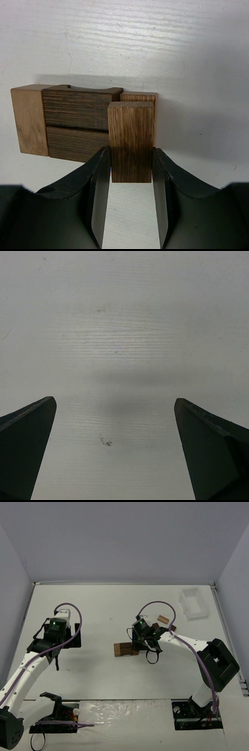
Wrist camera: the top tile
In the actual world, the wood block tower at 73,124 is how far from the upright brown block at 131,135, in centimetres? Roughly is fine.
Around 5 centimetres.
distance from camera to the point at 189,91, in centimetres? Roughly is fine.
16 centimetres, roughly.
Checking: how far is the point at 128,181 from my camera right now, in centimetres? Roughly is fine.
Somewhere near 15 centimetres.
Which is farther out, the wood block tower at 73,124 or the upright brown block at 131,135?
That would be the wood block tower.
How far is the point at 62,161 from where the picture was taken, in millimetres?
It's about 217 millimetres away.
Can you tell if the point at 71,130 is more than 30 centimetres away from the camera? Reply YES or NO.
NO
